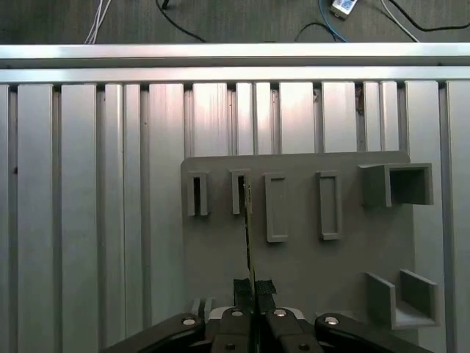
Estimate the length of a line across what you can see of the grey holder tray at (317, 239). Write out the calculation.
True size ≈ 20.5 cm
Edges: (184, 247), (413, 239)
Size in the image = √((413 − 184)² + (247 − 239)²) = 229 px
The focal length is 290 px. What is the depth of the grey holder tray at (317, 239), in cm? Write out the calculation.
Distance = focal length × true size ÷ size in the image = 290 × 20.5 ÷ 229 = 26.0 cm
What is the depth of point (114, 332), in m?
0.258
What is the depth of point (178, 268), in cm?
26.0
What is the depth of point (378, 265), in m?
0.259
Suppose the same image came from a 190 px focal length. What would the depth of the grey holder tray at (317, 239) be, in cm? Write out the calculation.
Distance = focal length × true size ÷ size in the image = 190 × 20.5 ÷ 229 = 17.0 cm
